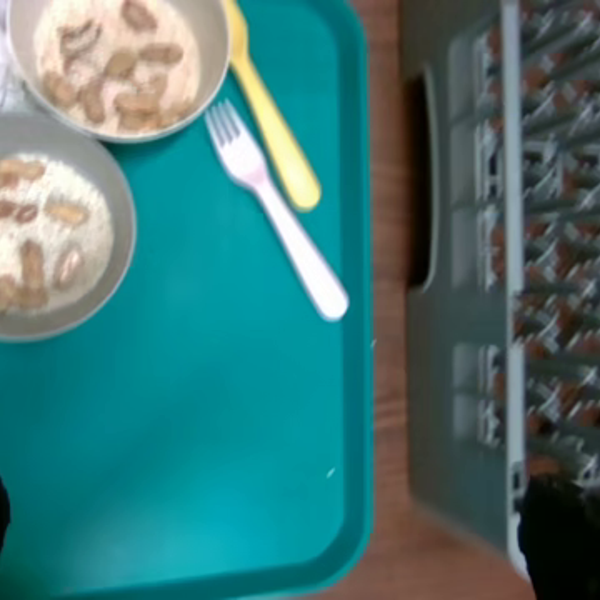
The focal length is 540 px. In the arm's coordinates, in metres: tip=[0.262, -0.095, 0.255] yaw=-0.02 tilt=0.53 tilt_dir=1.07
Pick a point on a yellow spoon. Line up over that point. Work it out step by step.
Yellow spoon: at (299, 177)
Going straight down, the gripper lands at: (156, 356)
Offset right in the picture ~ 0.091 m
Offset up in the picture ~ 0.119 m
Picture right, in the arm's axes = (cos(yaw), sin(yaw)) = (cos(-0.02), sin(-0.02)) = (1.000, -0.020)
Picture up, in the arm's axes = (-sin(yaw), cos(yaw)) = (0.020, 1.000)
Move = offset right * picture right + offset up * picture up = 0.091 * (1.000, -0.020) + 0.119 * (0.020, 1.000) = (0.093, 0.117) m
Target = tip + move = (0.262, -0.095) + (0.093, 0.117) = (0.355, 0.022) m
Length of the move = sqrt(0.093**2 + 0.117**2) = 0.149 m
Already lined up (within 0.02 m)? 0.149 >= 0.02, so no
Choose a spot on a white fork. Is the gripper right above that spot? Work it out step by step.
White fork: at (239, 150)
Going straight down, the gripper lands at: (156, 356)
Offset right in the picture ~ 0.050 m
Offset up in the picture ~ 0.134 m
Picture right, in the arm's axes = (cos(yaw), sin(yaw)) = (cos(-0.02), sin(-0.02)) = (1.000, -0.020)
Picture up, in the arm's axes = (-sin(yaw), cos(yaw)) = (0.020, 1.000)
Move = offset right * picture right + offset up * picture up = 0.050 * (1.000, -0.020) + 0.134 * (0.020, 1.000) = (0.053, 0.133) m
Target = tip + move = (0.262, -0.095) + (0.053, 0.133) = (0.315, 0.038) m
Length of the move = sqrt(0.053**2 + 0.133**2) = 0.143 m
Lined up (within 0.02 m)? 0.143 >= 0.02, so no
